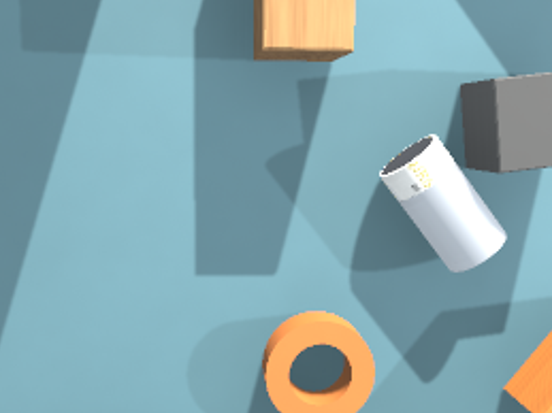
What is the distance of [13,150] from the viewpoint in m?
0.341

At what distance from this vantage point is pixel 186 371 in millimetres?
362

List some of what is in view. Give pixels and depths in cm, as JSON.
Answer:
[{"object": "battery", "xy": [444, 205], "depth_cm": 33.3}]

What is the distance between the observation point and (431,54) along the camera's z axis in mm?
357

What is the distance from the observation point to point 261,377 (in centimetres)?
36.7
